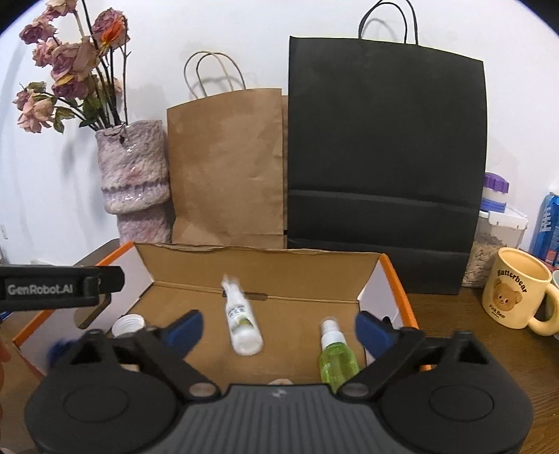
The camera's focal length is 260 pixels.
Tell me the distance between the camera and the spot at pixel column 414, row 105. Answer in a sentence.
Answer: The distance from the camera to the spot at pixel column 414, row 105 is 238 millimetres.
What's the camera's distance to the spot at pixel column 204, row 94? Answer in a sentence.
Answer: From the look of it, the spot at pixel column 204, row 94 is 383 millimetres from the camera.
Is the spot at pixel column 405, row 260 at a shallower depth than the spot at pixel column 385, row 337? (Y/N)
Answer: N.
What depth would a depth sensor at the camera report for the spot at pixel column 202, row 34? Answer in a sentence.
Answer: The estimated depth of the spot at pixel column 202, row 34 from the camera is 329 millimetres.
